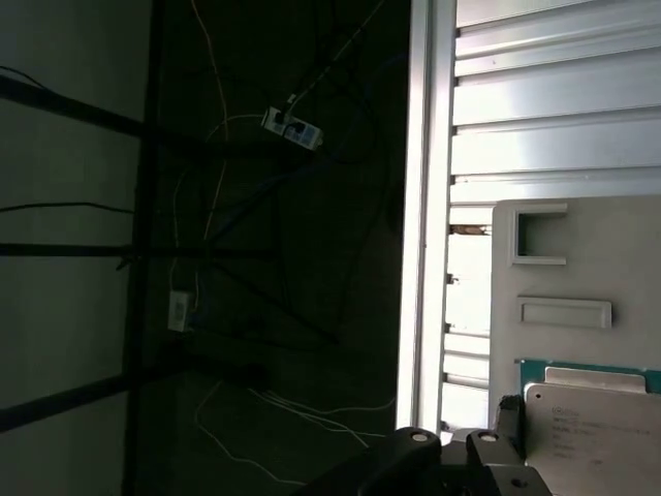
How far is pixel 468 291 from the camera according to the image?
28.8 cm

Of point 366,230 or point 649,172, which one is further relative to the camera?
point 366,230

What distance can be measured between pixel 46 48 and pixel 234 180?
677mm

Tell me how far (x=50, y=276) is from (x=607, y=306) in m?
1.525

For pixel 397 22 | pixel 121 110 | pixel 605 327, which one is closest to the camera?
pixel 605 327

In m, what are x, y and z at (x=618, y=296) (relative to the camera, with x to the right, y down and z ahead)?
(0.175, 0.024, 0.244)

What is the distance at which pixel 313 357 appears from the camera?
123.1 centimetres

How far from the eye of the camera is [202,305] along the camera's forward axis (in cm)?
137.0

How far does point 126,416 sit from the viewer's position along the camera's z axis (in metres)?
1.566

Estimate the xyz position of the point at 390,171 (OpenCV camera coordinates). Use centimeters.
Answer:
(17.8, -24.2, 116.6)

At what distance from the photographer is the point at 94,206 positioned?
56.48 inches

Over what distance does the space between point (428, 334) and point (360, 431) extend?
99.7cm

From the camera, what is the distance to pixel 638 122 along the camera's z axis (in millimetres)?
256

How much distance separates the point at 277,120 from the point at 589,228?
3.830ft

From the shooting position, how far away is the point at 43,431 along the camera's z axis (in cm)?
133.2

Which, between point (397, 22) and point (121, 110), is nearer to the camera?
point (397, 22)

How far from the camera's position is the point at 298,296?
1.251 m

